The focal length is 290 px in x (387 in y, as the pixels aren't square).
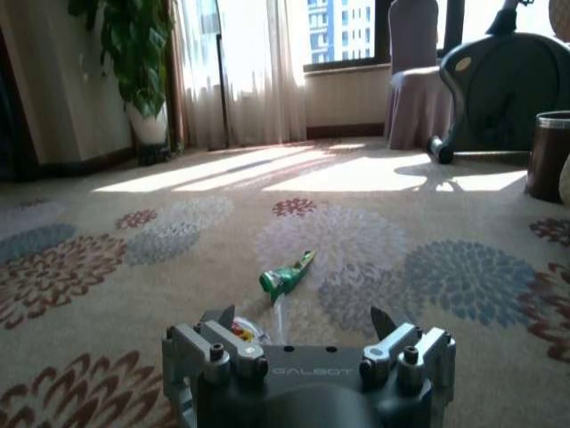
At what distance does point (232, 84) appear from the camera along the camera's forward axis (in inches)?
113.22

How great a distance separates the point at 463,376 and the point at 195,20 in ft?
10.15

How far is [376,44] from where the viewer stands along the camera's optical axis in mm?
2716

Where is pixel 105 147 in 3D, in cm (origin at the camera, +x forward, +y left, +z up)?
(260.7, 165.7, 47.6)

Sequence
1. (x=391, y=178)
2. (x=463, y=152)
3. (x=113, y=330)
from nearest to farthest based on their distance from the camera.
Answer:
(x=113, y=330), (x=391, y=178), (x=463, y=152)

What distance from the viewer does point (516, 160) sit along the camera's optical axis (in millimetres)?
1693

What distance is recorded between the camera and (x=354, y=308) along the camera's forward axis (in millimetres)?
756

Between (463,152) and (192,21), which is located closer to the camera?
(463,152)

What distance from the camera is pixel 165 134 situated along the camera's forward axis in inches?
100.98

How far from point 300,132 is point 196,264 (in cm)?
201.9

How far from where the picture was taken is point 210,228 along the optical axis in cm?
127.0

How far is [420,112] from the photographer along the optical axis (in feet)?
7.01

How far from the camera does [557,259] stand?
85.2 cm

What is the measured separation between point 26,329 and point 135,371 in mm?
420

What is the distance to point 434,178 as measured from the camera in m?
1.54

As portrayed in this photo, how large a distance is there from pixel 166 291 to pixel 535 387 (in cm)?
90.9

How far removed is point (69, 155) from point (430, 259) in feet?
9.04

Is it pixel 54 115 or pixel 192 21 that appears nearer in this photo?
pixel 54 115

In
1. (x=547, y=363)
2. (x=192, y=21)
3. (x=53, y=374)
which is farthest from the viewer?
(x=192, y=21)

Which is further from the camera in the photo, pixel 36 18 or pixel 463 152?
pixel 36 18

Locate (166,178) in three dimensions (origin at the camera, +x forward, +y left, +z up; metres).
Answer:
(2.074, 0.880, 0.210)

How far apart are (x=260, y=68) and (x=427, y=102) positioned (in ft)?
4.97

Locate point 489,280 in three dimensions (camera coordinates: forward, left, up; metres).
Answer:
(0.797, -0.552, -0.129)
